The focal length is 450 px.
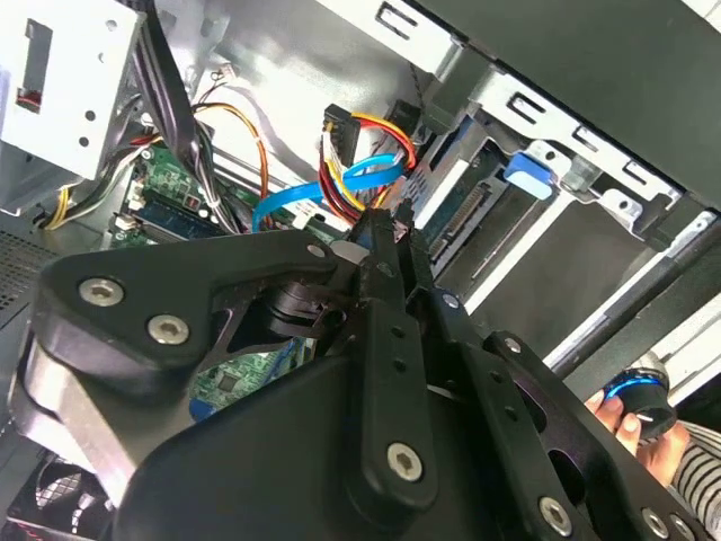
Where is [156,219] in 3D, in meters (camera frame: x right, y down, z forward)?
(-0.137, -0.033, 0.301)

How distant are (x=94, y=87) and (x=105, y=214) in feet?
0.728

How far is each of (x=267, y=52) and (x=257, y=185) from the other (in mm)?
89

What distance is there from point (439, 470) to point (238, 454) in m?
0.033

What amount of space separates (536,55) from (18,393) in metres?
0.143

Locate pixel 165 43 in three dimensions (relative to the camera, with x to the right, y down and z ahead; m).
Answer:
(-0.073, -0.084, 0.166)

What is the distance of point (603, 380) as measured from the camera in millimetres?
188

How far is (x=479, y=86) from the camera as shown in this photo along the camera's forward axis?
134mm

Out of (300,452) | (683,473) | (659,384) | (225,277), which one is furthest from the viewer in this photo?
(683,473)

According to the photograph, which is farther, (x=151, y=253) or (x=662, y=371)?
(x=662, y=371)

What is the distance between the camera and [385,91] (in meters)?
0.293

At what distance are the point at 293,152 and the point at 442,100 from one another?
0.644 feet

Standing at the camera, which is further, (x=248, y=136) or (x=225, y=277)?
(x=248, y=136)

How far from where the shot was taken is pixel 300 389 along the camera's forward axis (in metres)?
0.075

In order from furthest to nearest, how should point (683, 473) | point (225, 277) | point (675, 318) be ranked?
1. point (683, 473)
2. point (675, 318)
3. point (225, 277)

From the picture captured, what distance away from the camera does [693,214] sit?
152mm

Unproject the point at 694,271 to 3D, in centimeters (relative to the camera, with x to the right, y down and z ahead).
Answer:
(12.1, 0.1, 15.9)

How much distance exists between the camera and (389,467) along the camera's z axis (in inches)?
2.39

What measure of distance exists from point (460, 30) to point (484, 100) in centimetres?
2.2

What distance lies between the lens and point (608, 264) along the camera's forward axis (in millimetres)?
195

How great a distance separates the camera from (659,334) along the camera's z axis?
0.570 ft

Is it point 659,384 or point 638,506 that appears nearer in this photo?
point 638,506

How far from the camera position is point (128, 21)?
133mm
